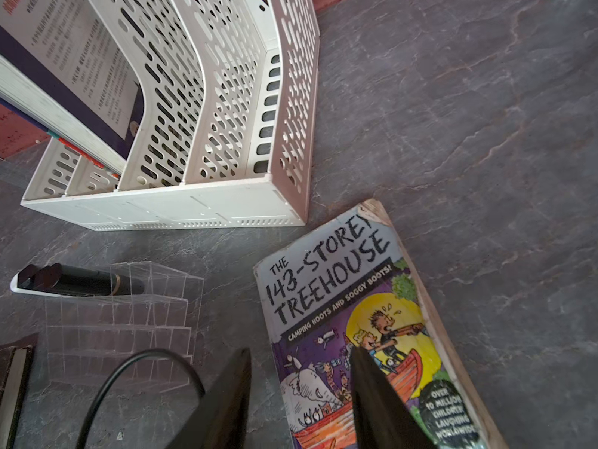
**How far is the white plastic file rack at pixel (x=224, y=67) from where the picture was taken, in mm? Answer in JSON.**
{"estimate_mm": 267}

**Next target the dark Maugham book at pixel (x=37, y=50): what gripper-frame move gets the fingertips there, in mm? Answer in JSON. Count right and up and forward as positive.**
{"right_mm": -188, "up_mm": 108, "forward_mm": 148}

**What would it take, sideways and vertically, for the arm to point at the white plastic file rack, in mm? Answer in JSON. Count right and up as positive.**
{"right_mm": -78, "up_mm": 103}

